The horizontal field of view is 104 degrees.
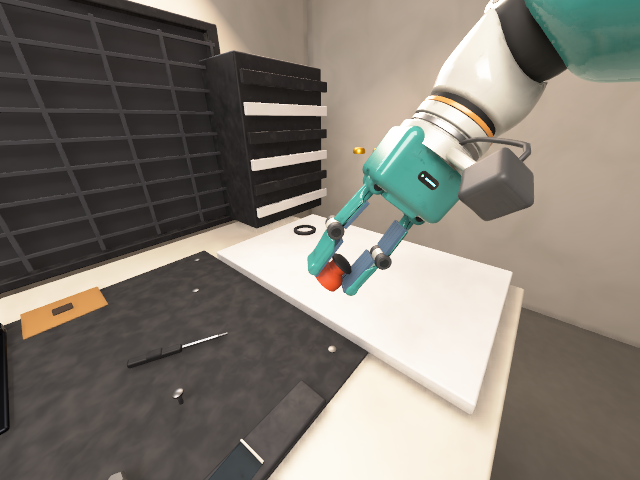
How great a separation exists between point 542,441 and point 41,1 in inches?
103.49

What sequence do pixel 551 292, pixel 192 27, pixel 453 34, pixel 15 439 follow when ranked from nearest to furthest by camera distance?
pixel 15 439 < pixel 192 27 < pixel 453 34 < pixel 551 292

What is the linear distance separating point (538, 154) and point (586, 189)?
0.327 meters

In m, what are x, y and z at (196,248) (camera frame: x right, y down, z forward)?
(-0.621, 0.043, 1.248)

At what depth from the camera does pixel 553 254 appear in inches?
65.69

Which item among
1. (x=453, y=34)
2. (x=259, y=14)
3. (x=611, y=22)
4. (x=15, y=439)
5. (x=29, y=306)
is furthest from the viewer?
(x=259, y=14)

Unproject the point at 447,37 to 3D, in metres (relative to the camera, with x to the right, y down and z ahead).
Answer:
(0.847, -1.346, 1.650)

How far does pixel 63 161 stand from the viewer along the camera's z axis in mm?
975

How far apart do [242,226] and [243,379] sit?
3.391ft

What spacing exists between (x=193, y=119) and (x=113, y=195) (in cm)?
55.3

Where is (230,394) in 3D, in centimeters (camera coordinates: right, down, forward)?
(-20.6, 35.6, 57.1)

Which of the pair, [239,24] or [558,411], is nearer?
[558,411]

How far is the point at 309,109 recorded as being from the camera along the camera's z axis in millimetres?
1459

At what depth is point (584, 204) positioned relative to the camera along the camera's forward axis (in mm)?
1495

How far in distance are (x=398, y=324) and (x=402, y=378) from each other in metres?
0.147

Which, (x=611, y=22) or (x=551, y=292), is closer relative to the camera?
(x=611, y=22)

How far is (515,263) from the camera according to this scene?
1.829 meters

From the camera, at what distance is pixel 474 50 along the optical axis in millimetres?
163

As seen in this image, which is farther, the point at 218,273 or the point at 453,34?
the point at 453,34

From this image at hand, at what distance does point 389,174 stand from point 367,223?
242.2cm

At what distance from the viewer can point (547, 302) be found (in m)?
1.781

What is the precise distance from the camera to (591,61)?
0.401ft

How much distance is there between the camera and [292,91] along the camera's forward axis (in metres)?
1.387
